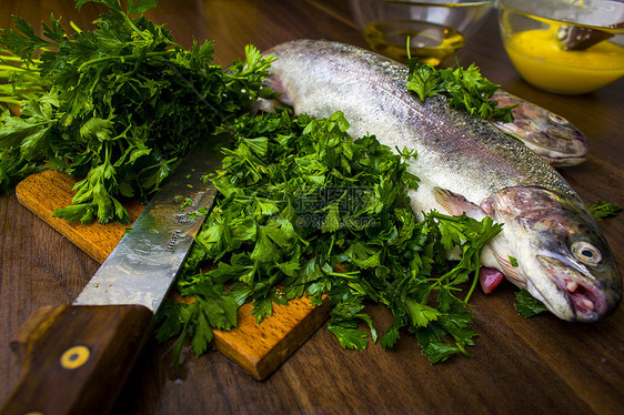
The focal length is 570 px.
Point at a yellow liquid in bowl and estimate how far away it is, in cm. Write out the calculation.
Position in the image: (563, 62)
Opposite edges: (507, 52), (623, 73)
Span in pixels = √((623 - 507)² + (73 - 52)²) = 118 px
Physical span ≈ 10.5 cm
Distance from the camera = focal length × physical span / span in pixels = 570 × 10.5 / 118 = 50.7 cm
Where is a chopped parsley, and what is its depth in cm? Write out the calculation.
Position in the image: (328, 240)
Opposite edges: (211, 213), (477, 273)
Span in pixels = √((477 - 211)² + (273 - 213)²) = 273 px
Physical span ≈ 14.3 cm
Distance from the camera = focal length × physical span / span in pixels = 570 × 14.3 / 273 = 29.9 cm
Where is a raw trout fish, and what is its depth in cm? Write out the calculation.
Position in the image: (462, 173)
Opposite edges: (282, 43), (619, 293)
Span in pixels = √((619 - 282)² + (293 - 43)²) = 420 px
Physical span ≈ 25.1 cm
Distance from the camera = focal length × physical span / span in pixels = 570 × 25.1 / 420 = 34.1 cm
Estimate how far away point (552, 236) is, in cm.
29.9
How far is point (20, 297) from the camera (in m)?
0.29
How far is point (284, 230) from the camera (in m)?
0.29
